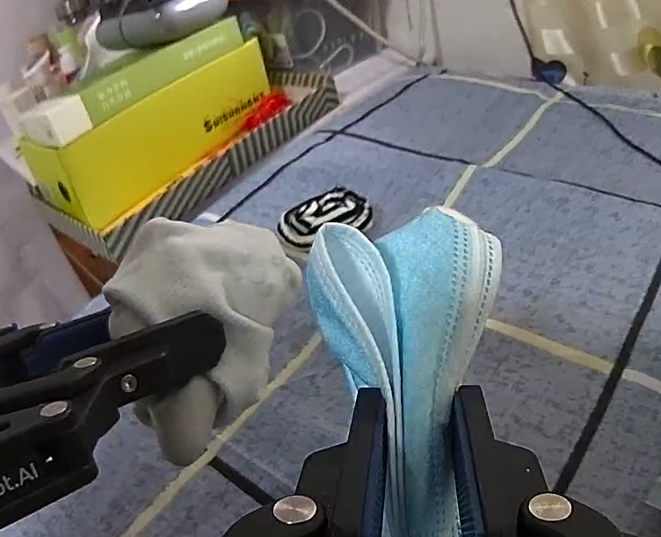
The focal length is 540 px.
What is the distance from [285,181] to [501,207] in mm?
193

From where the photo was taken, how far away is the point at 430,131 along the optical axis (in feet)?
1.652

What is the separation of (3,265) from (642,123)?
3.956 ft

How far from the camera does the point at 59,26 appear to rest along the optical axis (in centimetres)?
83.7

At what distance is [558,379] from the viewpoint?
0.875 feet

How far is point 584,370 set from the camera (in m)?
0.266

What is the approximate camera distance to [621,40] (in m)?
0.476

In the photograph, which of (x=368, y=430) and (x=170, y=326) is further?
(x=170, y=326)

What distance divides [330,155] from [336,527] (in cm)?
44.4

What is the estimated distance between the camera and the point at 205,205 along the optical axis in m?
0.507

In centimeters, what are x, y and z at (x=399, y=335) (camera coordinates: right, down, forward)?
(1.4, 1.4, 11.3)

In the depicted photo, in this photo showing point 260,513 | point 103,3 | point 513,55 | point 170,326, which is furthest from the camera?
point 513,55

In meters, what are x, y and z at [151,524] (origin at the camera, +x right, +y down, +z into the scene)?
(-0.100, 0.135, 0.257)

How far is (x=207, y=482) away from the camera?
0.890 ft

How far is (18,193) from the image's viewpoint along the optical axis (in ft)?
3.374

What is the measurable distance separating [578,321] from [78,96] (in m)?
0.464

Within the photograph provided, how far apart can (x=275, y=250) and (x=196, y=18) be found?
431 millimetres

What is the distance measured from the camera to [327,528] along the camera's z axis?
78 millimetres

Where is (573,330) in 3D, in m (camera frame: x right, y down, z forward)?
(0.139, 0.036, 0.287)

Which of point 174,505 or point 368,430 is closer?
point 368,430

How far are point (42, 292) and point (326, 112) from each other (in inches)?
34.87

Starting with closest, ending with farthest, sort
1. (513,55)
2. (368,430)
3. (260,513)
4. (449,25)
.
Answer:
(260,513)
(368,430)
(513,55)
(449,25)

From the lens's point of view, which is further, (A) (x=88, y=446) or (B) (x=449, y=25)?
(B) (x=449, y=25)
